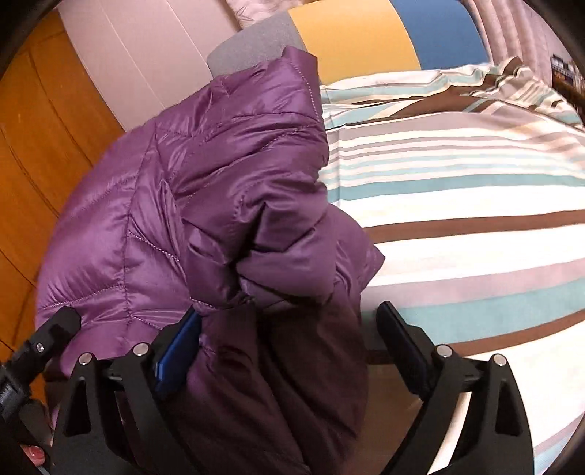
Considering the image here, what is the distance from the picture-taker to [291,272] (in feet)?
0.28

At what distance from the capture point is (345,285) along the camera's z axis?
0.11m

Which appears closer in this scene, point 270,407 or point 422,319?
point 270,407

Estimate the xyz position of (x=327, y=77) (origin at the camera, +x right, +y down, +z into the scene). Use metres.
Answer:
(0.122, -0.579, 0.610)

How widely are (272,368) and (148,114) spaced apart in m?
1.63

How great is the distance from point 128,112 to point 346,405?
5.871 ft

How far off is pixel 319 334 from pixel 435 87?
908 mm

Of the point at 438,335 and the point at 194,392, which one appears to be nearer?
the point at 194,392

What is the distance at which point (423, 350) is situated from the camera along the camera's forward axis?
0.07m

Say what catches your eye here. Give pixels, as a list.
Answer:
- striped bed cover (456,204)

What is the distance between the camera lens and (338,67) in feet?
1.90

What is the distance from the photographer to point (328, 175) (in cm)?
20.7

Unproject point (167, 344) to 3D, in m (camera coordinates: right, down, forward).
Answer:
(-0.047, 0.037, 0.070)

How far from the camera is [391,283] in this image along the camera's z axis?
13.2 centimetres

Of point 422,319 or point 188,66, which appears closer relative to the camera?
point 422,319

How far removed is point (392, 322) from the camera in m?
0.09

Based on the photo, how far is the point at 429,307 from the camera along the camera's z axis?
11.2 centimetres

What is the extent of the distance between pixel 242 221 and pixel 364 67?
0.81 metres
